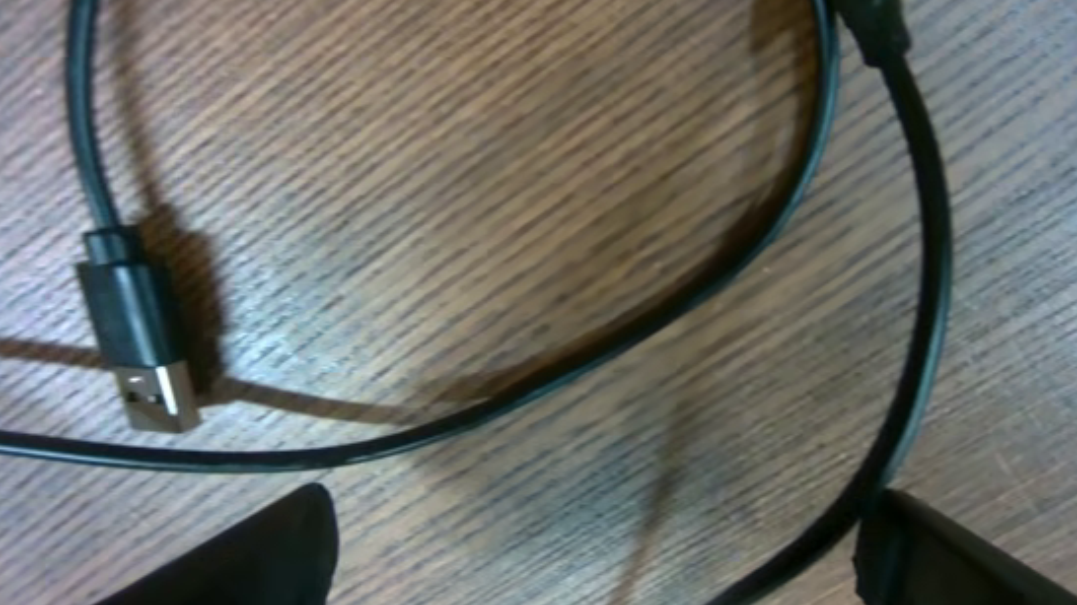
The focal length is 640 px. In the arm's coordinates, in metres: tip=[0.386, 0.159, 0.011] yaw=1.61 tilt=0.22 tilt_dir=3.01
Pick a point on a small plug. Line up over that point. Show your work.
Small plug: pixel (129, 294)
Where the gripper would land: (602, 451)
Error right in the picture ≈ -0.074 m
Error up in the picture ≈ 0.032 m
Picture right, in the arm's axes = (cos(yaw), sin(yaw)) = (cos(1.61), sin(1.61)) = (-0.039, 0.999)
Picture up, in the arm's axes = (-sin(yaw), cos(yaw)) = (-0.999, -0.039)
Move = error right * picture right + error up * picture up = -0.074 * (-0.039, 0.999) + 0.032 * (-0.999, -0.039) = (-0.029, -0.075) m
Target = tip + move = (0.386, 0.159) + (-0.029, -0.075) = (0.357, 0.084) m
Length of the move = sqrt((-0.029)^2 + (-0.075)^2) = 0.080 m
Lined up to begin with (within 0.02 m)? 0.080 >= 0.02, so no
